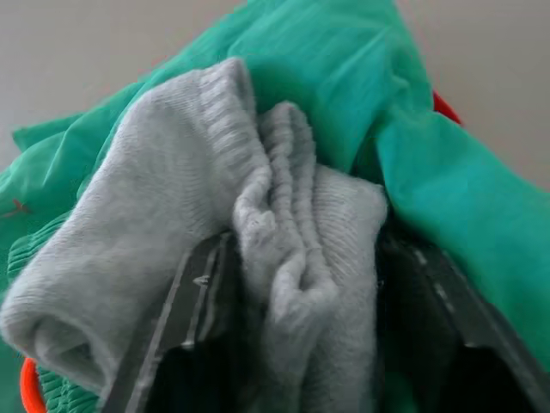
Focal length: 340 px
the socks at column 250, row 257 z distance from camera = 6.9 cm
depth at the spot at column 349, row 14 = 10.1 cm
the spot at column 375, row 216 distance from lens = 8.1 cm
range to the spot at column 400, row 286 = 7.5 cm
depth order the spot at column 345, row 266 vs the spot at column 199, row 52 - farther = the spot at column 199, row 52
the spot at column 361, row 249 camera range = 7.4 cm
